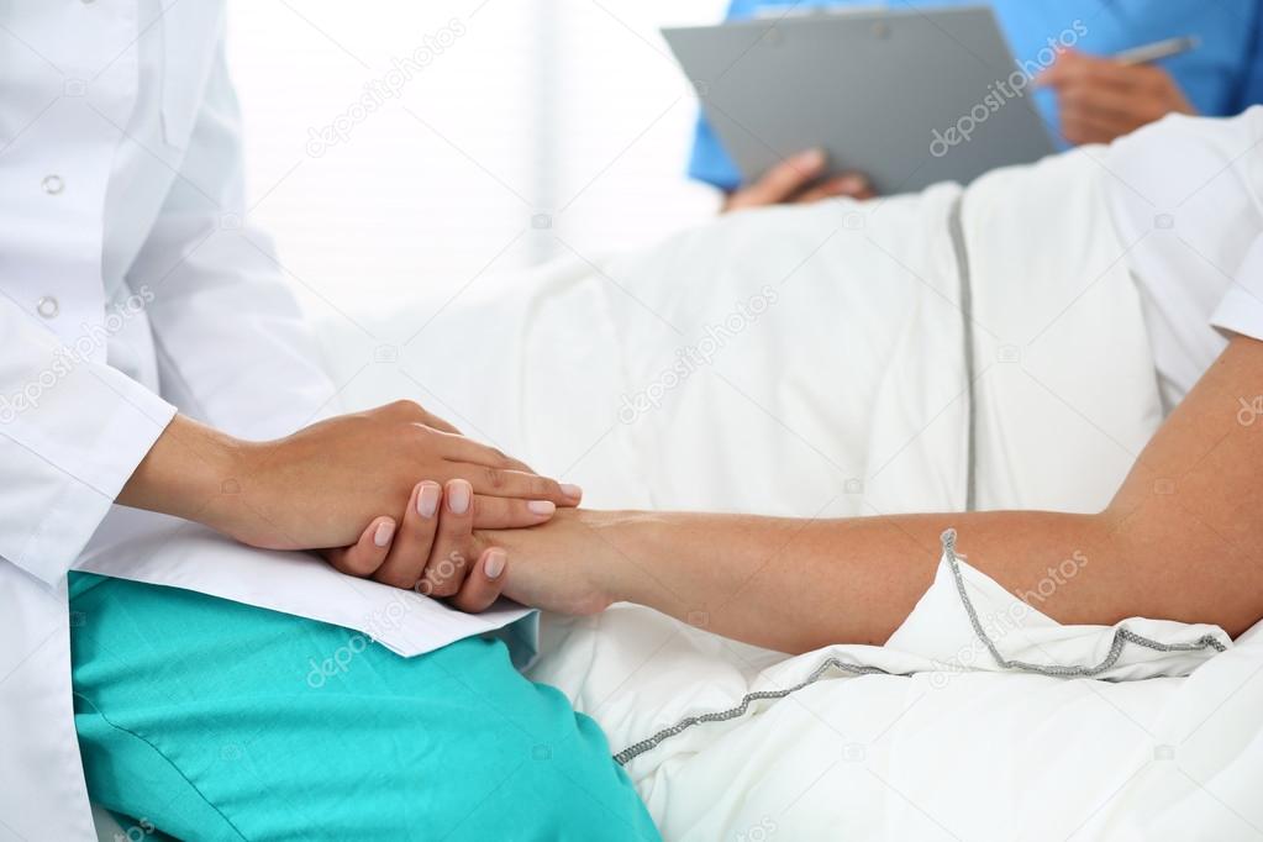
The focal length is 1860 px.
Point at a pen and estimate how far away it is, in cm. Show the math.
Pixel: (1158, 51)
Endpoints: (1114, 59), (1200, 41)
Size in the image = √((1200 − 1114)² + (59 − 41)²) = 88 px
Real size ≈ 6.5 cm
Depth = focal length × real size ÷ size in the image = 1860 × 6.5 ÷ 88 = 137.4 cm
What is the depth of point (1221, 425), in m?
0.89
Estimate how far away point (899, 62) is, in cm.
126.1
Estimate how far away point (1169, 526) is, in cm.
89.3
